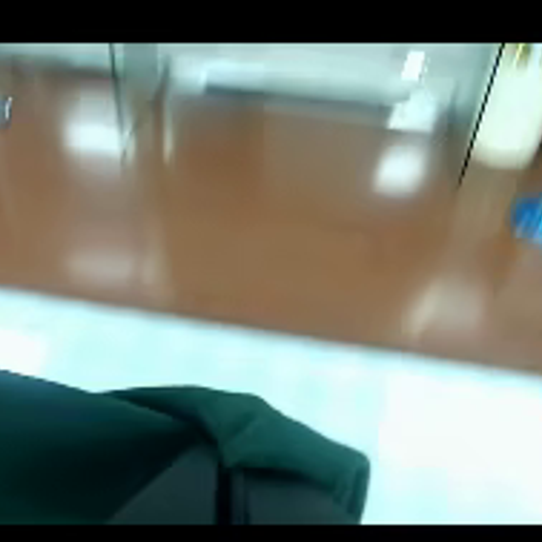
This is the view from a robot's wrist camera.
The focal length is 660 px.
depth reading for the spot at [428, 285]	943 mm
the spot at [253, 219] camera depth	1029 mm
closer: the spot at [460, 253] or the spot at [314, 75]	the spot at [460, 253]
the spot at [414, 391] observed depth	823 mm
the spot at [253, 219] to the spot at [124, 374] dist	336 mm
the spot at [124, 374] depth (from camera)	823 mm
